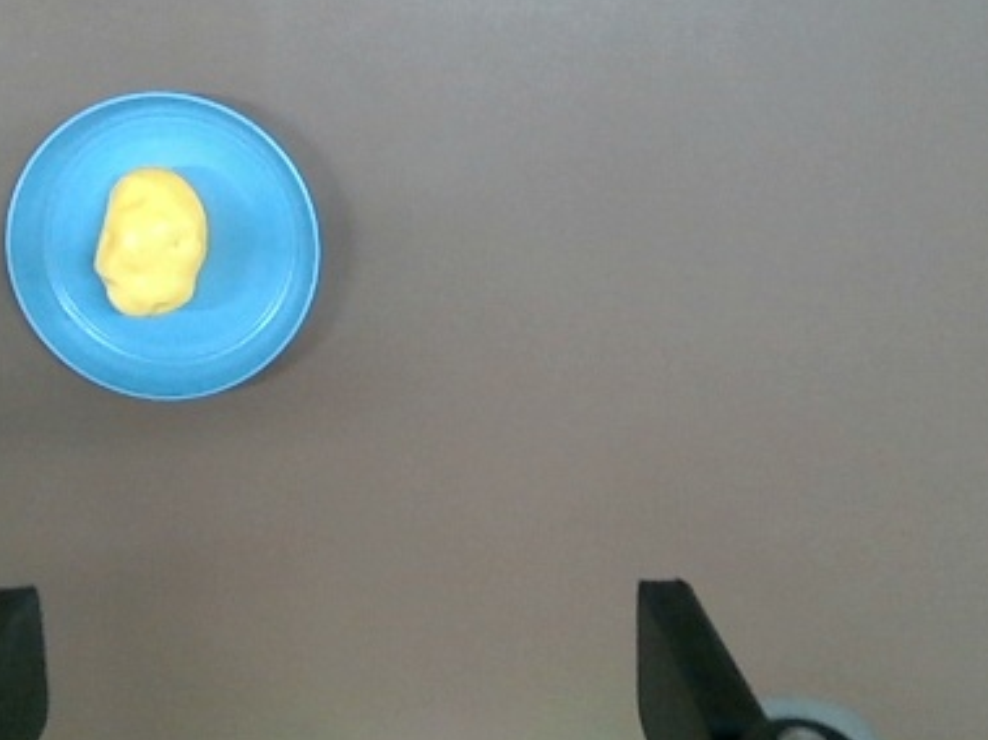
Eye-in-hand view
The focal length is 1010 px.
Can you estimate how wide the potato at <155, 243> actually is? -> about 64 mm
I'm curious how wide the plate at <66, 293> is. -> about 203 mm
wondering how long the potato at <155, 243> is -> about 91 mm
